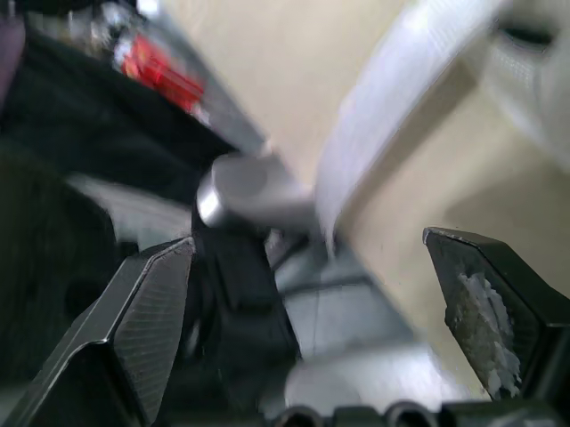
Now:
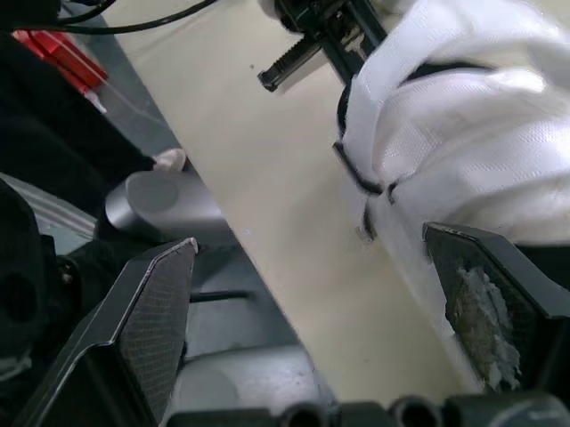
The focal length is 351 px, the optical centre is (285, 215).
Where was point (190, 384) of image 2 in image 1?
[303, 390]
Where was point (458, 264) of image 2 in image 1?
on the gripper
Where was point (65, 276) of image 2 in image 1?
hidden
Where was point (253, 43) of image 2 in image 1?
out of view
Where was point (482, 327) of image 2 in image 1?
on the gripper
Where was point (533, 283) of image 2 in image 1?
on the gripper
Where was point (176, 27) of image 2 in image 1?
out of view
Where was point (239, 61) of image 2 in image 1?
out of view
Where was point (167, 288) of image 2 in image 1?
on the gripper
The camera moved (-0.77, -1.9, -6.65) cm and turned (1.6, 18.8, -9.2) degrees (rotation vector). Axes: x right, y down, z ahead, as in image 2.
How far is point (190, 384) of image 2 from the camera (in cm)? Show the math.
Same point in image 1: (303, 390)
Lens distortion: small
Corrected for the turn = (303, 390) rotated by (-1.6, -18.8, 9.2) degrees = (153, 403)
Parallax in x = 153 - 190 = -37 px
Pixels from centre = 153 - 285 = -132 px
Depth = (focal length * move right - pixels from centre * move ahead) / parallax = (351 * (-0.77) - (-132) * (-6.65)) / (-37) = (-270.27 - 877.8) / (-37) = -1148.07 / (-37) = 31.0 cm
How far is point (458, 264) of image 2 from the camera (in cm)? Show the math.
Same point in image 1: it moves with the camera, so can't triangulate
Depth ~ 8.5 cm
